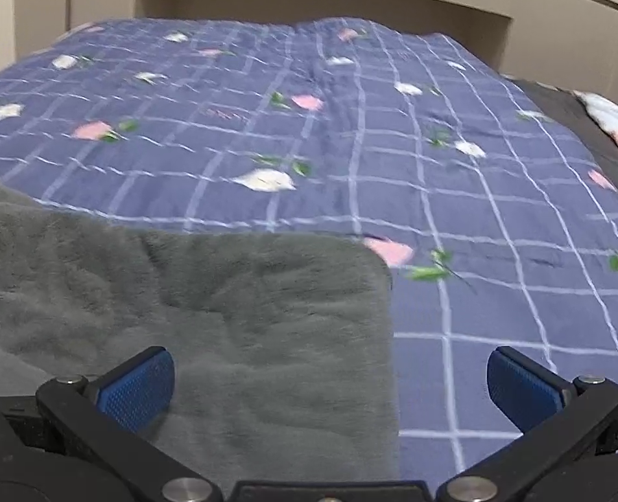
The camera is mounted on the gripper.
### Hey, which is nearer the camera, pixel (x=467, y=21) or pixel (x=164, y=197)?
Closer: pixel (x=164, y=197)

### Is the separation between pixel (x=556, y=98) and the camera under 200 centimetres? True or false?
True.

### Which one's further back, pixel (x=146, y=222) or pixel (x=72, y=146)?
That's pixel (x=72, y=146).

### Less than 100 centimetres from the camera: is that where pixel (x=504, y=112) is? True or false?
True.

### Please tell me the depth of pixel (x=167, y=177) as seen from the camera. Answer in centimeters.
I'd estimate 43.2 centimetres.

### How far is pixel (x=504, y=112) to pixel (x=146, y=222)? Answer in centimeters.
It's about 58.1 centimetres.

